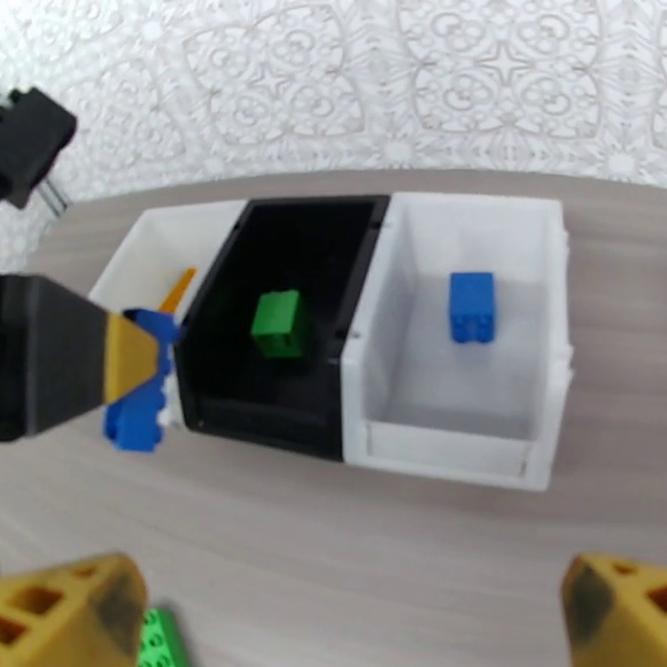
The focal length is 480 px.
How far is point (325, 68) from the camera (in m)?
0.421
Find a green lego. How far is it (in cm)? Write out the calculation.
Position in the image: (281, 318)
Edges: (279, 292), (279, 357)
Size in the image = 357 - 292 = 65 px
Actual size ~ 4.9 cm
Depth = focal length * actual size / size in the image = 480 * 4.9 / 65 = 36.2 cm
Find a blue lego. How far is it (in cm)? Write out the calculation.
Position in the image: (472, 307)
Edges: (472, 272), (472, 340)
Size in the image = 340 - 272 = 68 px
Actual size ~ 4.7 cm
Depth = focal length * actual size / size in the image = 480 * 4.7 / 68 = 33.2 cm
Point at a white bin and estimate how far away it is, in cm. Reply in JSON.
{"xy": [434, 405], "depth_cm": 31.9}
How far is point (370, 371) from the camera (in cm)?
27.4
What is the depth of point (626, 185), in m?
0.396
